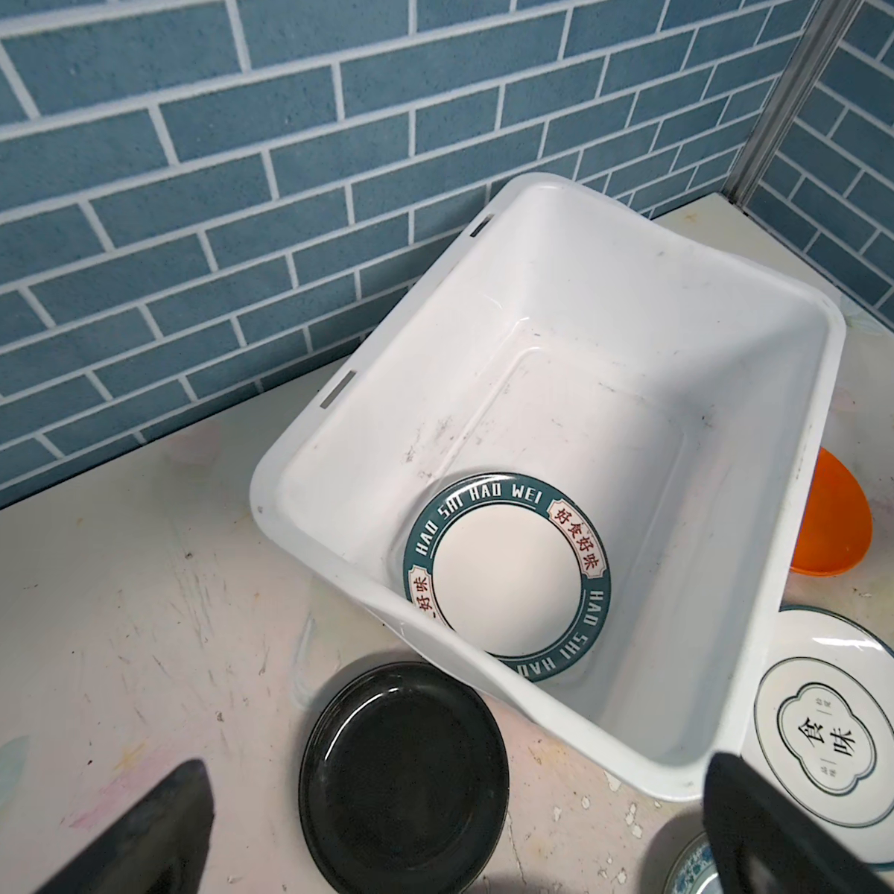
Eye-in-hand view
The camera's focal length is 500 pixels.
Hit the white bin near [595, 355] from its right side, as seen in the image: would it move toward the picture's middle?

yes

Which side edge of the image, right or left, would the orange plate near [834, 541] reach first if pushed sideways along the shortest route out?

right

